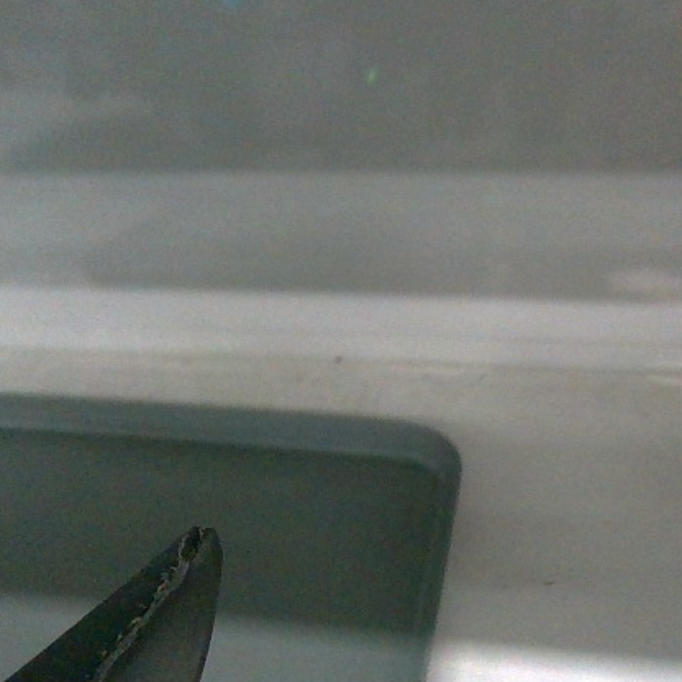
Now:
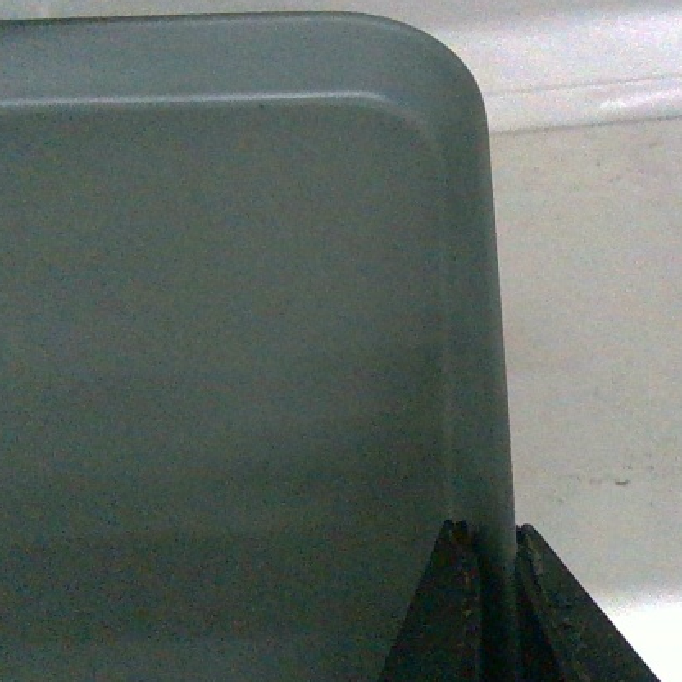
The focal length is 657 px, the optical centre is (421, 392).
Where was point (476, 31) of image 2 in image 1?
[485, 301]
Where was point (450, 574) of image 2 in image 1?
on the gripper
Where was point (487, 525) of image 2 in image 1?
on the gripper
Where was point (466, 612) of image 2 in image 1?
on the gripper
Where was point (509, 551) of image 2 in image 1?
on the gripper
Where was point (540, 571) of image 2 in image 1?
on the gripper
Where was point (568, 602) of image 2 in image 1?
on the gripper
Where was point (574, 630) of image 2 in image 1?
on the gripper
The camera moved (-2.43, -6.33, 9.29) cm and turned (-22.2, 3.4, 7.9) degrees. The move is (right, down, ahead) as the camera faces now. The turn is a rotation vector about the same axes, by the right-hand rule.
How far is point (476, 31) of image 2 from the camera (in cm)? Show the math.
In image 1: (485, 301)
Lens distortion: small
Corrected for the turn = (485, 301) rotated by (22.2, -3.4, -7.9) degrees = (418, 6)
Parallax in x = 418 - 476 = -58 px
Pixels from centre = 418 - 421 = -3 px
Depth = (focal length · move right - pixels from centre · move ahead) / parallax = (657 · (-2.43) - (-3) · 9.29) / (-58) = (-1596.51 - (-27.87)) / (-58) = -1568.64 / (-58) = 27.0 cm
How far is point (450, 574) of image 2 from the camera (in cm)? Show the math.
In image 1: it moves with the camera, so can't triangulate
Depth by eye ≈ 8.3 cm
